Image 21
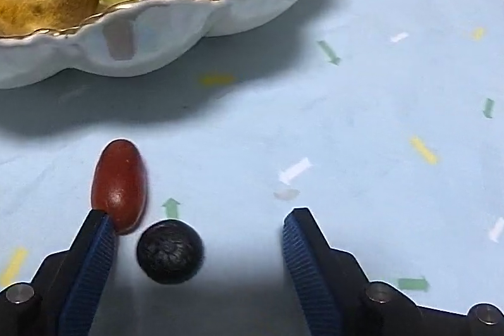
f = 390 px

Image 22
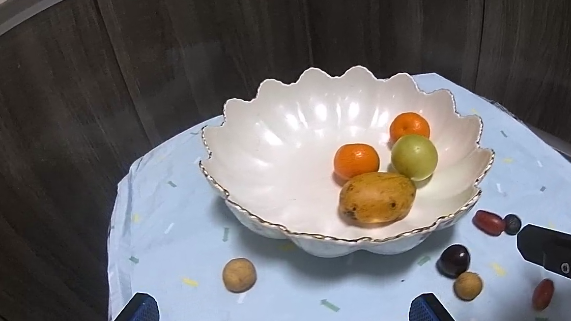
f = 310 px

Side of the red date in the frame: right.
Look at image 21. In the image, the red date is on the left.
